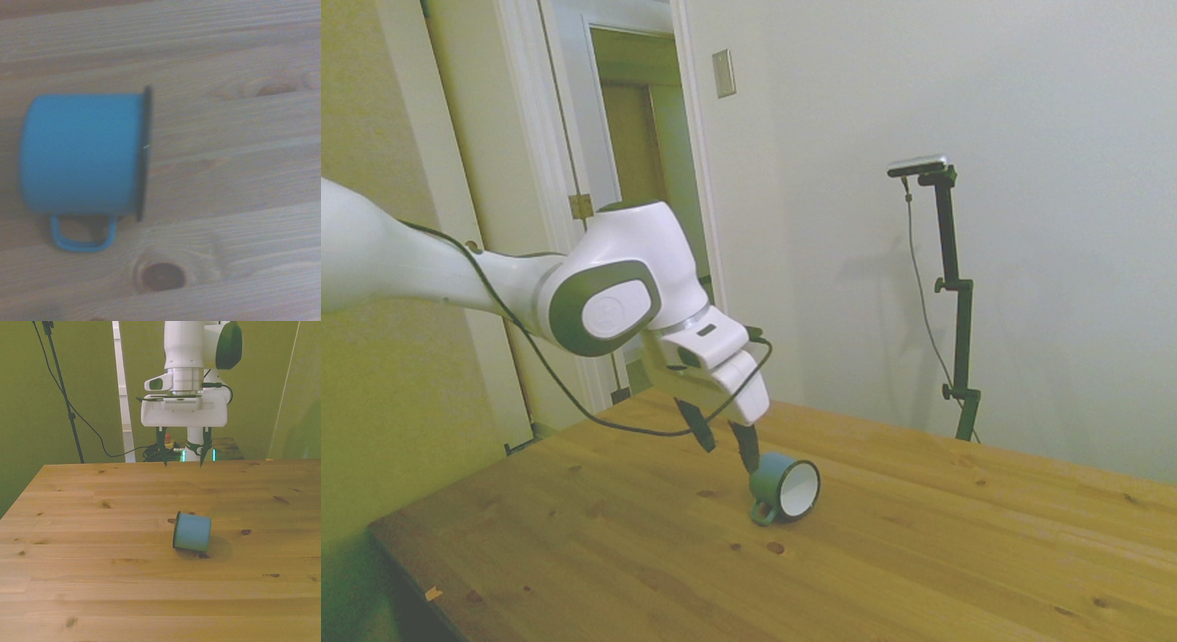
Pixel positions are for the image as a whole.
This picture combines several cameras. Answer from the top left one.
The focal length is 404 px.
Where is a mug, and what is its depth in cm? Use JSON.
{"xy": [83, 163], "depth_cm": 24.8}
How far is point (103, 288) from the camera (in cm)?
29.3
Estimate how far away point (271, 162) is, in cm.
32.1
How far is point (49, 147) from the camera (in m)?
0.250
